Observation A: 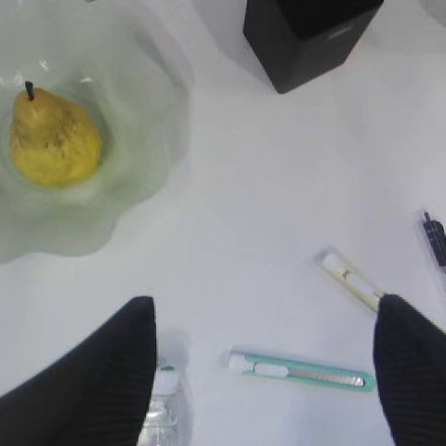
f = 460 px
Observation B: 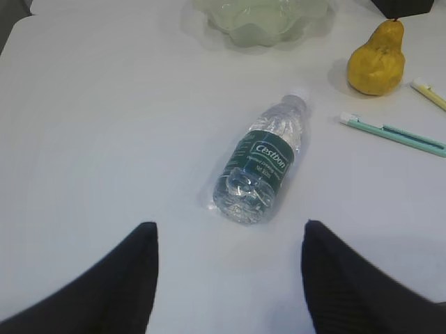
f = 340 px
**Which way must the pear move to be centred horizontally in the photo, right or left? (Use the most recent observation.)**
Left.

